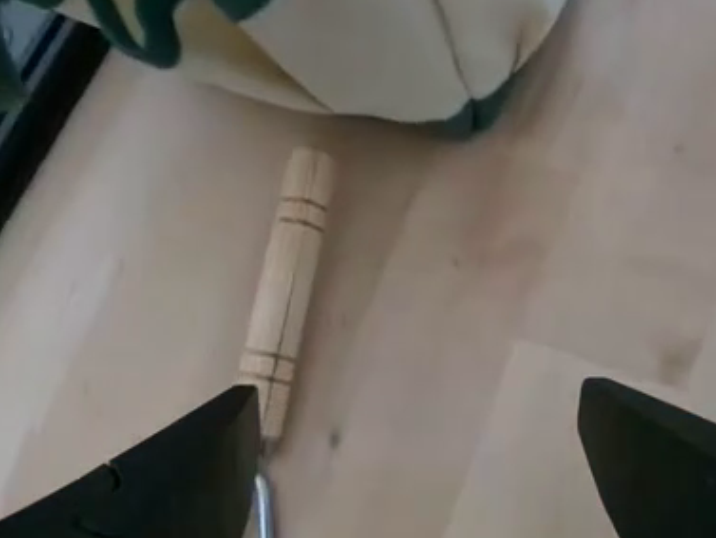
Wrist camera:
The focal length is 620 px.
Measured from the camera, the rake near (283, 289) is 19.5 cm away.
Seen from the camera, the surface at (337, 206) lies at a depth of 21.2 cm.
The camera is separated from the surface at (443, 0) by 15.7 cm.
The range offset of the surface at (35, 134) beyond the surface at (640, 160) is 6.7 cm.
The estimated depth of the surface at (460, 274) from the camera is 18.9 cm.
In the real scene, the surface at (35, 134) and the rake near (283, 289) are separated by 14.0 cm, point to point.
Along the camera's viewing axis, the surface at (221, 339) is 20.4 cm out.
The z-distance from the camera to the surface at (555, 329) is 17.5 cm.
